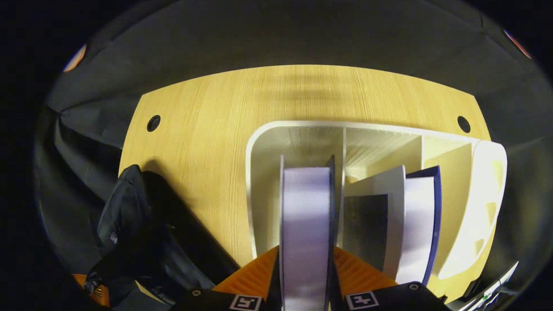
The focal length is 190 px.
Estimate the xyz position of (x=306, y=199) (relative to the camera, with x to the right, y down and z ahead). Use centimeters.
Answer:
(2.0, 3.4, 11.8)

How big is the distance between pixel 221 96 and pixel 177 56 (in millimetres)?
165

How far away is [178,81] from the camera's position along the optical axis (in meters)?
0.434

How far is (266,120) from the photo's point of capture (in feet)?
1.177

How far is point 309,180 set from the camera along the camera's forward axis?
0.401 feet

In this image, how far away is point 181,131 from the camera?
395mm

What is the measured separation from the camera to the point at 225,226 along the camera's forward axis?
31.8 centimetres

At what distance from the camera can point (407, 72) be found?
324mm

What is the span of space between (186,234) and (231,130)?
24.7cm

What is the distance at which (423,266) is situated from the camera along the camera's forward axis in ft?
0.212

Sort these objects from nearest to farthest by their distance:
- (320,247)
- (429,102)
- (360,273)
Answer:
(360,273) → (320,247) → (429,102)

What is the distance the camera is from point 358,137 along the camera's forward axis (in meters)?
0.169

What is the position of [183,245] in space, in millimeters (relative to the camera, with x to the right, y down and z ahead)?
(-164, 164, 241)

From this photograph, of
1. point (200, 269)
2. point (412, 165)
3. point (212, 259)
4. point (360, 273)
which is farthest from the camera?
point (212, 259)

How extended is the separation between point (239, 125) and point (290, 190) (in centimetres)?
28.0

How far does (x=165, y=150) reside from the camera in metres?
0.391

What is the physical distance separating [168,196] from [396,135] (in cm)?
38.9

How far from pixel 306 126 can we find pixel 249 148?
0.199 feet

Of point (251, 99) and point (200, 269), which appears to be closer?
point (200, 269)

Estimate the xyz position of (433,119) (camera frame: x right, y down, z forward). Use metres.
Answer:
(0.363, -0.112, 0.301)

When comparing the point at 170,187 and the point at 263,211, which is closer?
the point at 263,211

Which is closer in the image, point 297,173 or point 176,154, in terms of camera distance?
point 297,173
